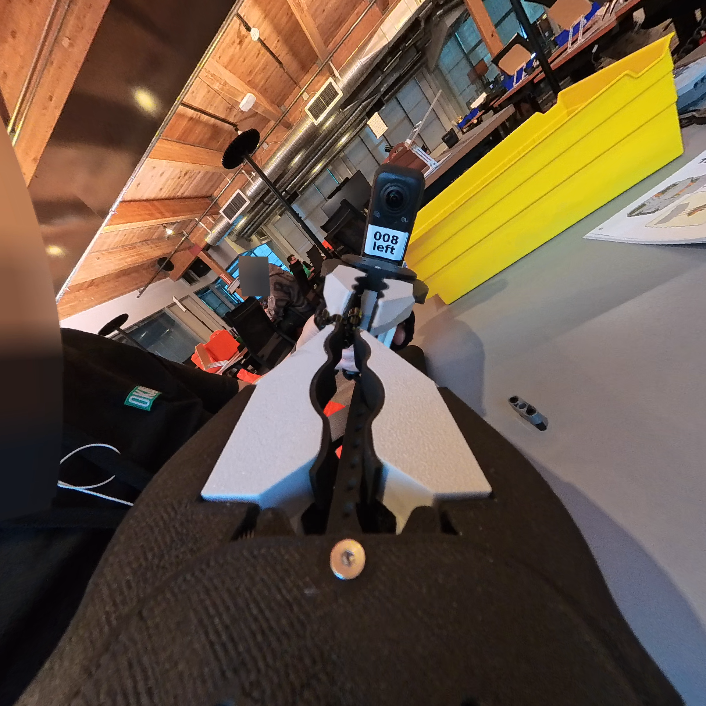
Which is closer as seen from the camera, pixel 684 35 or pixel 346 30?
pixel 684 35

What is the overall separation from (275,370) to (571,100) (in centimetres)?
57.1

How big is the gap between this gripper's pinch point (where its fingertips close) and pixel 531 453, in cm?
13.3

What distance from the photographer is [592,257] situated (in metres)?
0.272

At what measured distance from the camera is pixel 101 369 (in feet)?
1.002

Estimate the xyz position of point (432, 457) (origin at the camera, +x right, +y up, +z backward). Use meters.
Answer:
(0.019, -0.025, -0.072)

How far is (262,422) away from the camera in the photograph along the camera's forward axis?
0.082 metres

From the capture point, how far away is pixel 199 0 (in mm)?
2426

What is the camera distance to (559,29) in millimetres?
4413

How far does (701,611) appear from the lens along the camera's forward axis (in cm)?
9.9

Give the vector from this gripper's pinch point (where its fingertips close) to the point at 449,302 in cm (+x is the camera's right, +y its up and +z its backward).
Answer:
(13.3, 5.6, -25.1)

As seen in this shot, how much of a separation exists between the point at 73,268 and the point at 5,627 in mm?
5018

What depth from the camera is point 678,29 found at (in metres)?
1.919

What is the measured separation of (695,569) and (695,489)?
0.031 m

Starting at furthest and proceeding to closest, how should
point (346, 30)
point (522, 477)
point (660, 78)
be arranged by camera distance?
point (346, 30) → point (660, 78) → point (522, 477)

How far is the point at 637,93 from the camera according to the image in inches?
10.63

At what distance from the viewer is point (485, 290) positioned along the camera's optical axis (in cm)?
36.7

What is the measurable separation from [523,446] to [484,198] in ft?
0.902

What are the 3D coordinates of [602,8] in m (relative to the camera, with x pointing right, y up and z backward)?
(2.038, 2.820, -2.423)

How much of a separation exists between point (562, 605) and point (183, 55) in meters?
4.104

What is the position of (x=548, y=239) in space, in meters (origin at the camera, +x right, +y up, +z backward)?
(0.230, 0.134, -0.349)

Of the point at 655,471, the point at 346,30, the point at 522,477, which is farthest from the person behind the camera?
the point at 346,30

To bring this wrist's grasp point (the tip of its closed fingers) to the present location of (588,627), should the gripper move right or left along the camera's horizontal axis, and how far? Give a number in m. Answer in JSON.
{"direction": "right", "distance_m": 0.037}

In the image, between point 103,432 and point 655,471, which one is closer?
point 655,471

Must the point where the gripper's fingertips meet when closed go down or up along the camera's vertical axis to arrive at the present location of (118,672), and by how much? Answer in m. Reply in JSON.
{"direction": "down", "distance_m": 0.055}

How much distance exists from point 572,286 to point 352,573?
0.302 metres

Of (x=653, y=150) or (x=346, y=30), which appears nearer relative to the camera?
(x=653, y=150)
